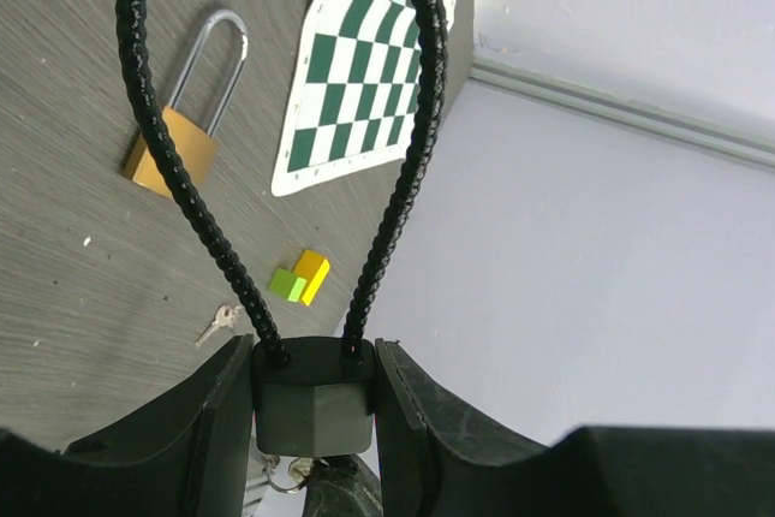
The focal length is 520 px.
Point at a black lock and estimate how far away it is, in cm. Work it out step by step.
Location: (310, 393)
Edges: (313, 337), (313, 456)
Span in pixels = 456 - 337 = 119 px
Real span ≈ 3.0 cm
Depth = focal length · real span / span in pixels = 520 · 3.0 / 119 = 13.1 cm
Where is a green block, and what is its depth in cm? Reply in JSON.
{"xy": [286, 283], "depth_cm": 50.6}
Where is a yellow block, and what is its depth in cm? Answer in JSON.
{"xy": [314, 265], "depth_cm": 54.2}
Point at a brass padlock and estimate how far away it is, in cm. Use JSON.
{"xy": [194, 138], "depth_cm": 30.1}
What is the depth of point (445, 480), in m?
0.060
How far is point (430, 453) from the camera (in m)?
0.073
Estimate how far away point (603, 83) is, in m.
0.758
